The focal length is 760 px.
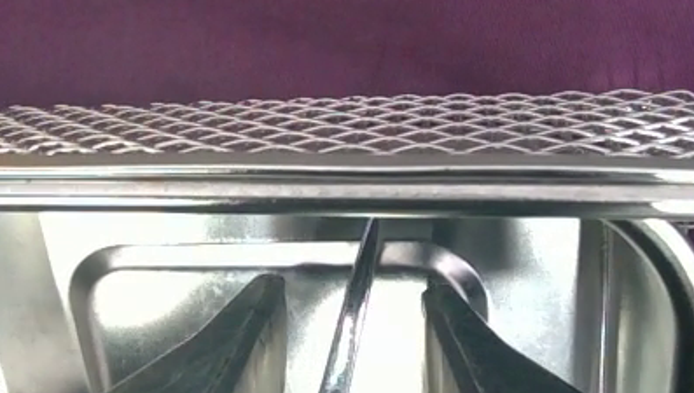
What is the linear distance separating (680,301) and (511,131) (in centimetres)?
5.5

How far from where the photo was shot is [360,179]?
8.9 centimetres

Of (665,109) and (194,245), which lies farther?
(194,245)

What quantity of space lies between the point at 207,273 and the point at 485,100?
2.82 inches

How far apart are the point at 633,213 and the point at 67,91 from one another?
123 millimetres

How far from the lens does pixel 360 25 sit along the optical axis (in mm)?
149

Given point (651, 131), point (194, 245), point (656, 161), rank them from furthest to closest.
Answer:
point (194, 245), point (651, 131), point (656, 161)

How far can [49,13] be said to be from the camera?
15.8 centimetres

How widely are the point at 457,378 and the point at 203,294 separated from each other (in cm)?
8.7

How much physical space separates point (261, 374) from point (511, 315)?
2.73 inches

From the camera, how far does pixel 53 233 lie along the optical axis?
169mm

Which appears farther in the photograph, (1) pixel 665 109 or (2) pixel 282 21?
(2) pixel 282 21

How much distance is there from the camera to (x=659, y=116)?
119mm

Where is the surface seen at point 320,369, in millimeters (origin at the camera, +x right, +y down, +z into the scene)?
(-6, 39, 170)

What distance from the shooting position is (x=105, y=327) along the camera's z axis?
0.17 metres

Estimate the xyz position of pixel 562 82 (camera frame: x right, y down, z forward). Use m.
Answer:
(0.042, -0.022, 0.147)

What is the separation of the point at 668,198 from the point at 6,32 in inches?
5.40

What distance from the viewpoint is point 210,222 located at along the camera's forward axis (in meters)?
0.16

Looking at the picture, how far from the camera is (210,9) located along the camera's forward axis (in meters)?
0.15

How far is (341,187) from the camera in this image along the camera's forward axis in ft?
0.29

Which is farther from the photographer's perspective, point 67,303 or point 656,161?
point 67,303

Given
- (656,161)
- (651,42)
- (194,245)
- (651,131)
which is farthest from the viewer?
(194,245)

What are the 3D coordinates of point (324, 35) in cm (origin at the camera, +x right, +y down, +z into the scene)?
(-0.4, -3.2, 15.1)
